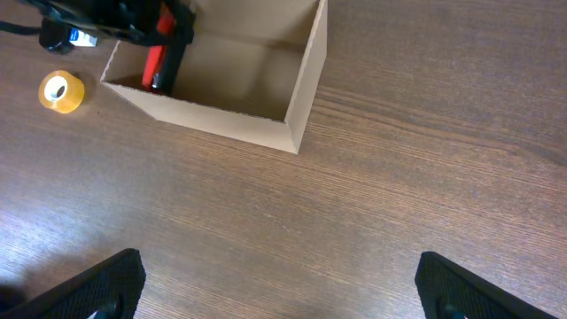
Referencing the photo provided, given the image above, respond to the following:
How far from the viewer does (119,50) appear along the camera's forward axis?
28.5 centimetres

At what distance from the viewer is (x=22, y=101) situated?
1.363 feet

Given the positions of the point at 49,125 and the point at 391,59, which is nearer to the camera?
the point at 391,59

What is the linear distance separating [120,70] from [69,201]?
19.8 centimetres

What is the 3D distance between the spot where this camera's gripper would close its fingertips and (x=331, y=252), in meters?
0.23

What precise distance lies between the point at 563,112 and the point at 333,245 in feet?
0.93

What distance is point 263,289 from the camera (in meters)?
0.31

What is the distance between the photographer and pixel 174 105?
0.908 ft

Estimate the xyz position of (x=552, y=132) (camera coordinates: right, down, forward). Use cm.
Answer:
(28.7, -2.7, 30.2)

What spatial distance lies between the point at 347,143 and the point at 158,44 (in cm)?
21.7

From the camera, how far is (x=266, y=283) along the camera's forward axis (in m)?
0.31

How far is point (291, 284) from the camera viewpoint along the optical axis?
1.008ft

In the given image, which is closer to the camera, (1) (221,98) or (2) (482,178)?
(2) (482,178)

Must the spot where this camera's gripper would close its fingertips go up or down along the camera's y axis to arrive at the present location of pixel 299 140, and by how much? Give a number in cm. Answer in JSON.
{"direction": "up", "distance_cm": 5.5}

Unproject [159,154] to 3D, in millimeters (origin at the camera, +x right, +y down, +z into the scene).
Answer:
(-154, -5, 364)

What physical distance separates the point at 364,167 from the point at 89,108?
37.4 centimetres

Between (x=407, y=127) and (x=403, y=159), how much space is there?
0.127 feet

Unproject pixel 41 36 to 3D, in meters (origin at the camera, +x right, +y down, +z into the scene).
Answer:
(-0.349, -0.177, 0.415)

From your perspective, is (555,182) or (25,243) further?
(25,243)

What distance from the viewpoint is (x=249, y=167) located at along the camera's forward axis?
343 millimetres

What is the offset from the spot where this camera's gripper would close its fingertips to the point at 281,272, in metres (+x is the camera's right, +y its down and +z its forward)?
(0.001, 0.089, 0.217)

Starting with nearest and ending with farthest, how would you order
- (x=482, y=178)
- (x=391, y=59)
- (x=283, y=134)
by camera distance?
(x=283, y=134) → (x=482, y=178) → (x=391, y=59)

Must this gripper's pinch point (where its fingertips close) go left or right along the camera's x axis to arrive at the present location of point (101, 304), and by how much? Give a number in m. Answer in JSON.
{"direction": "left", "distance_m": 0.047}

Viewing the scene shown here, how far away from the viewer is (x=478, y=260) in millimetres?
285

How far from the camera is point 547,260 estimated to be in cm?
27.7

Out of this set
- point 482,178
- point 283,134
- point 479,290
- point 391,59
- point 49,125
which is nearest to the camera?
point 479,290

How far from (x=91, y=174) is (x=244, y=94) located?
0.742 feet
